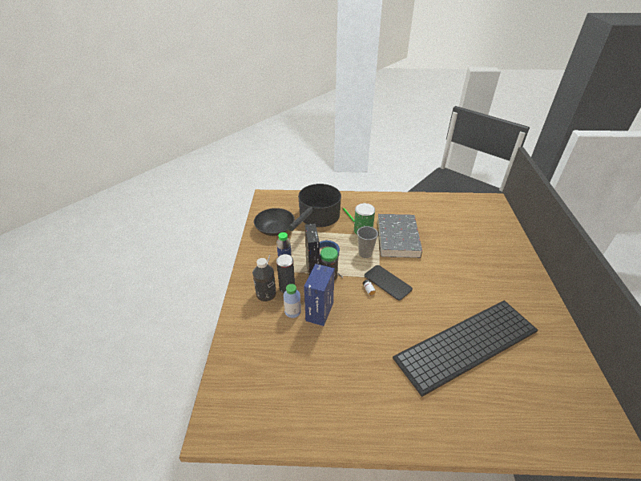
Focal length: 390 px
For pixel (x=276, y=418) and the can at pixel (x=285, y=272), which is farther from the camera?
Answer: the can at pixel (x=285, y=272)
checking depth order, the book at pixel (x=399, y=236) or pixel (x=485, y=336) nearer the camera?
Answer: pixel (x=485, y=336)
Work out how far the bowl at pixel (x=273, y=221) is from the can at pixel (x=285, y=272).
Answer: 15.7 in
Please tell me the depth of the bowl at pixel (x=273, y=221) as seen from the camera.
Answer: 61.9 in
